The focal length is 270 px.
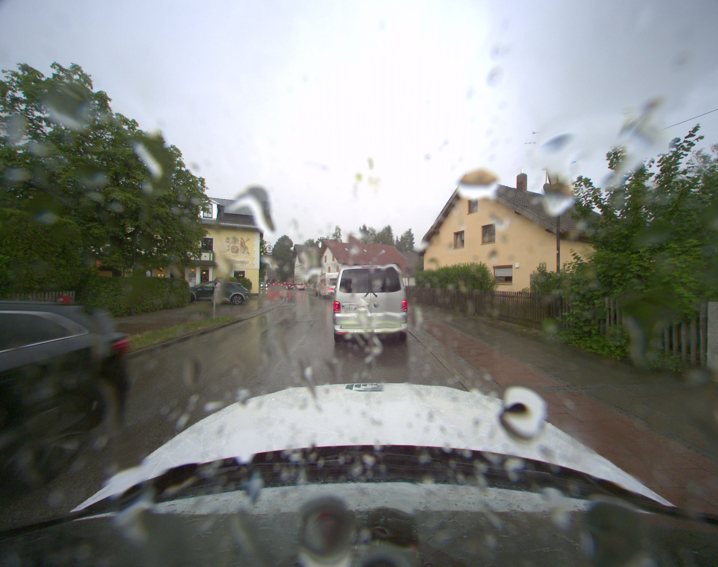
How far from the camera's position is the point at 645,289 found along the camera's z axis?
14.4ft

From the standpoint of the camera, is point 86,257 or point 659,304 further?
point 86,257

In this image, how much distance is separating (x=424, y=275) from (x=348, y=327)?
36.9ft

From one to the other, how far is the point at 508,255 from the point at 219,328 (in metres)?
15.5

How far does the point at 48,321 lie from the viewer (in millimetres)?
2249

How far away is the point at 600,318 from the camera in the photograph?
18.6 feet

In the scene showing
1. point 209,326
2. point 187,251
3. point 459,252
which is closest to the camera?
point 209,326

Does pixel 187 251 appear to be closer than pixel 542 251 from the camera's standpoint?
Yes

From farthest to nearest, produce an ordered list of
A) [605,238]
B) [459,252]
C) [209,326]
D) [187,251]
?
[459,252] → [187,251] → [209,326] → [605,238]

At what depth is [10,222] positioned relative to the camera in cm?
712

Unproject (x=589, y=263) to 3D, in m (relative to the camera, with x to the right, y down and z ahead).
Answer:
(4.96, -0.40, 5.92)

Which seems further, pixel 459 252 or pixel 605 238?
pixel 459 252

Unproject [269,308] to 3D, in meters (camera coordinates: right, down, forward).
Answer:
(-6.24, 1.73, 17.66)

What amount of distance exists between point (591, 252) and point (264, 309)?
1606 centimetres

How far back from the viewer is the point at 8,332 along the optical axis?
7.41 ft

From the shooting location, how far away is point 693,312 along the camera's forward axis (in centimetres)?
392

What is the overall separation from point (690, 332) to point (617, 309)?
1146 mm

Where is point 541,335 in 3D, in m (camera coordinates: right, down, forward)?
(4.48, 1.34, 6.77)

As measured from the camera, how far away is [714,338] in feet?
12.1

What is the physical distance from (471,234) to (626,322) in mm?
14039

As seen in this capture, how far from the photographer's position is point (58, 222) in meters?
7.99

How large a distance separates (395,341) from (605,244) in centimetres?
483

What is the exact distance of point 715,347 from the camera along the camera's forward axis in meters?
3.67
